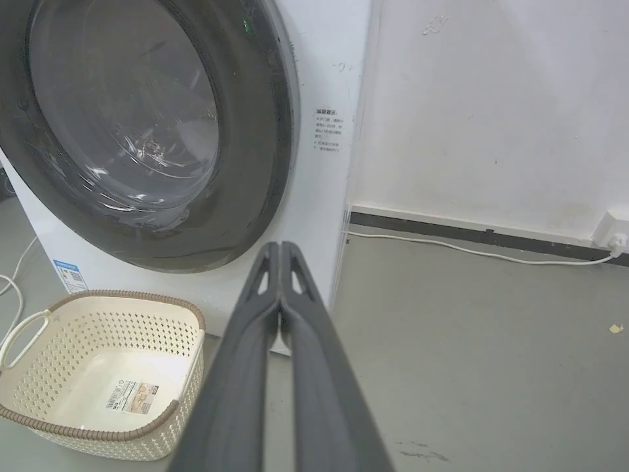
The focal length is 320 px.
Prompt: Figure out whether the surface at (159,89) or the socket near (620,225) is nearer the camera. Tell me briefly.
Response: The surface at (159,89), by the look of it.

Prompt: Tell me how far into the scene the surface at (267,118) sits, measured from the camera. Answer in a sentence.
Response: It's roughly 31.6 cm from the lens.

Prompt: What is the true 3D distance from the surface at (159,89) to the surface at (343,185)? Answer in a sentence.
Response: They're about 28.0 cm apart.

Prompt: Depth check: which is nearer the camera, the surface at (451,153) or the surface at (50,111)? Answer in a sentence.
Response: I'd say the surface at (50,111).

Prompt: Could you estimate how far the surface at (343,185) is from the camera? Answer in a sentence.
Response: The surface at (343,185) sits about 39.2 cm away.

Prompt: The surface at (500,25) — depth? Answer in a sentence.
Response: The depth is 70.7 cm.

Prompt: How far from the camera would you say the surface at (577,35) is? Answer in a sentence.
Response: That's 69.5 cm.

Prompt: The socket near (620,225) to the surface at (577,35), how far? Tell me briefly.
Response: 49.0 cm or so.

